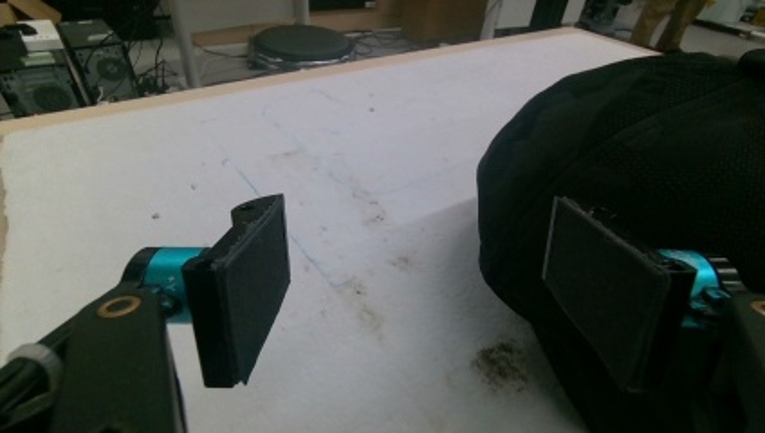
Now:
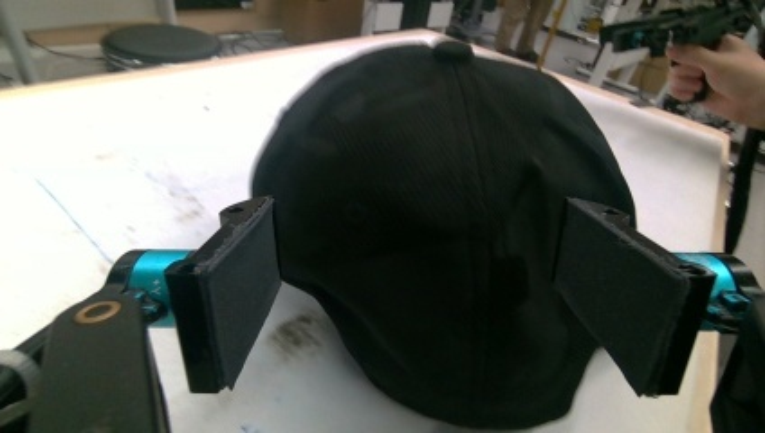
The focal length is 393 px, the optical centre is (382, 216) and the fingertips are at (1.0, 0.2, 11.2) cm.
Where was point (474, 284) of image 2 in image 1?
out of view
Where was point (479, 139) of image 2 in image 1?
out of view
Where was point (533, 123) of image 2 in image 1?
out of view
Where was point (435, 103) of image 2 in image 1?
[759, 130]
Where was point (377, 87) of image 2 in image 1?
[670, 107]
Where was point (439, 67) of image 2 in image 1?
[752, 84]
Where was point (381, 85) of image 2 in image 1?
[674, 105]
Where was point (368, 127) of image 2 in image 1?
[675, 157]
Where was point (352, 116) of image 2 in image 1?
[648, 143]
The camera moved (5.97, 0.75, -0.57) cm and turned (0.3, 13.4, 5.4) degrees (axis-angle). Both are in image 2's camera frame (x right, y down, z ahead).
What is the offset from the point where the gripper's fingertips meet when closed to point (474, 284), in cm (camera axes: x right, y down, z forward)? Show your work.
Match in image 1: out of view, so can't triangulate
Depth by eye ≈ 13.8 cm
Right of the camera = (x - centre x) * depth / focal length = (474 - 382) * 13.8 / 393 = 3.2 cm
Down from the camera = (y - centre y) * depth / focal length = (284 - 216) * 13.8 / 393 = 2.4 cm
Offset = (right, down, depth) - fingertips = (3.2, 2.4, 13.8) - (1.0, 0.2, 11.2) = (2.2, 2.2, 2.6) cm
Between the fingers? no
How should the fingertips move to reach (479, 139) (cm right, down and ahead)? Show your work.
Match in image 1: out of view, so can't triangulate
Depth by eye ≈ 13.6 cm
Right of the camera = (x - centre x) * depth / focal length = (479 - 382) * 13.6 / 393 = 3.4 cm
Down from the camera = (y - centre y) * depth / focal length = (139 - 216) * 13.6 / 393 = -2.7 cm
Offset = (right, down, depth) - fingertips = (3.4, -2.7, 13.6) - (1.0, 0.2, 11.2) = (2.4, -2.9, 2.4) cm
Between the fingers? no
